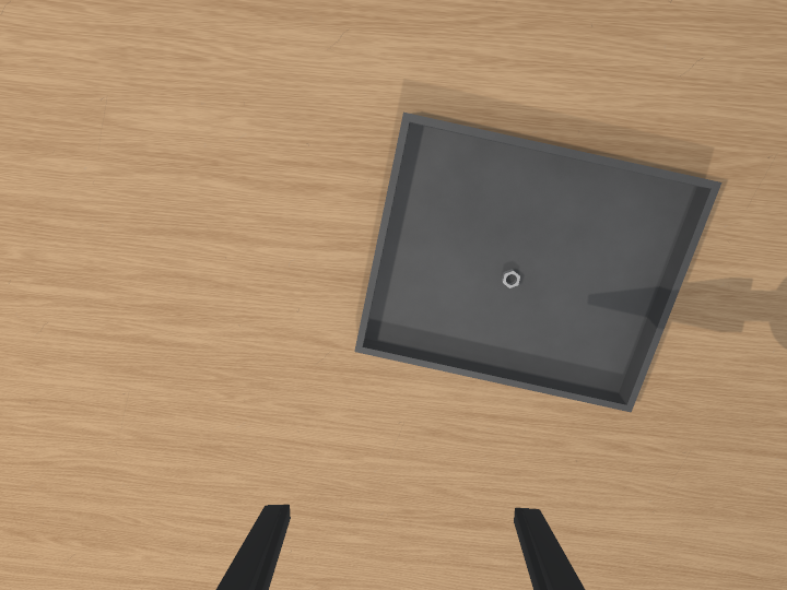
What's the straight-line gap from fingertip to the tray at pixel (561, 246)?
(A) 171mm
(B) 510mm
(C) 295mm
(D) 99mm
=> (C) 295mm
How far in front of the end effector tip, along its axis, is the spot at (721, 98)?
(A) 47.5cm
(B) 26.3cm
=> (B) 26.3cm
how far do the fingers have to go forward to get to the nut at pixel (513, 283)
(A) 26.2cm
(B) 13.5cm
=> (A) 26.2cm
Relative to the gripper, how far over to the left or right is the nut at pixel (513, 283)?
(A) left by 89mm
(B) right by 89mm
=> (B) right by 89mm
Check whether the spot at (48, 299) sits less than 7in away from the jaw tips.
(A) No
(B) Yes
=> (A) No
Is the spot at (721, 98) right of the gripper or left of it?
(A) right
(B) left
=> (A) right
